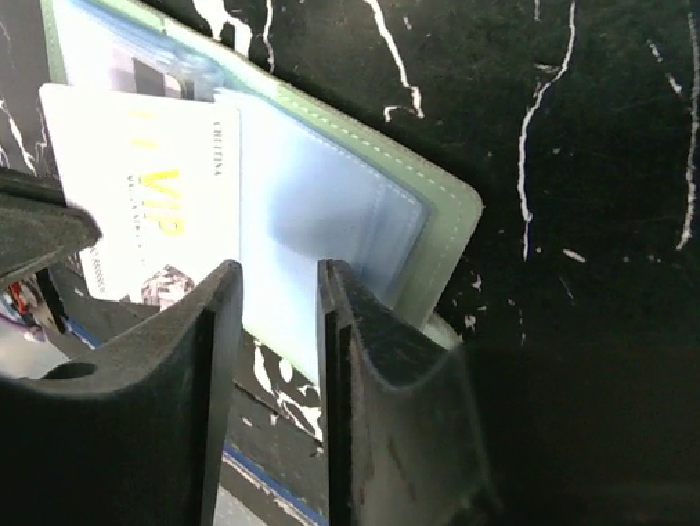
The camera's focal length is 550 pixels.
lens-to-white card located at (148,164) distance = 15.7 cm
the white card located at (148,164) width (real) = 5.3 cm
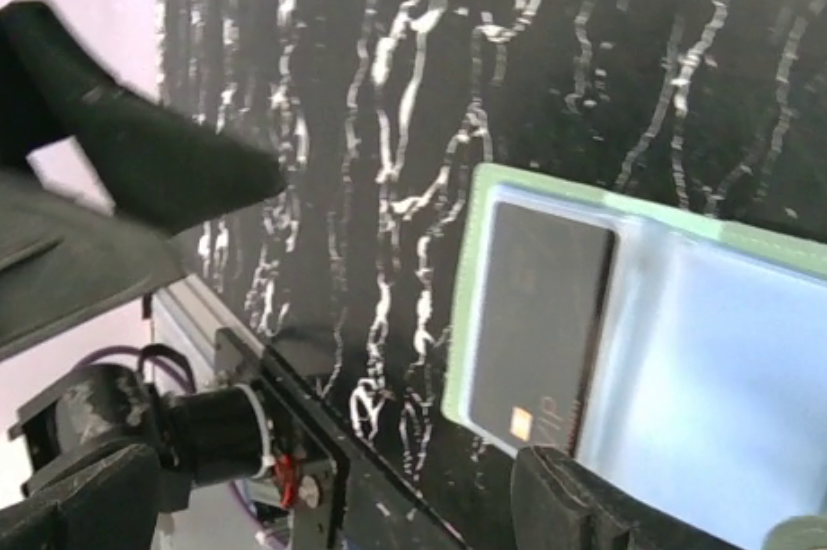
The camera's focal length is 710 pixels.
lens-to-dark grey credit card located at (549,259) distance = 23.0 cm
